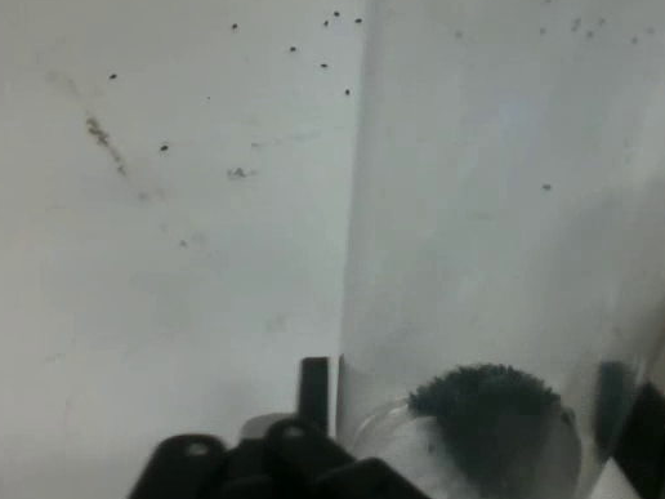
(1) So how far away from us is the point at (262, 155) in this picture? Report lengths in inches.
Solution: It's about 12.2 in away.
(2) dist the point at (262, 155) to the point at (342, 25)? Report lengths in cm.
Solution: 10.9 cm
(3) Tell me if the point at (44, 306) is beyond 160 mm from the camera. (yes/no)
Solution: yes
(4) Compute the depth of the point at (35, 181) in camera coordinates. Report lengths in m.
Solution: The depth is 0.292 m.
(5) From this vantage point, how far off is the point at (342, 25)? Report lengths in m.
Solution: 0.385 m.
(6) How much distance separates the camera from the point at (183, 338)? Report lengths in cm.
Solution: That's 24.5 cm.
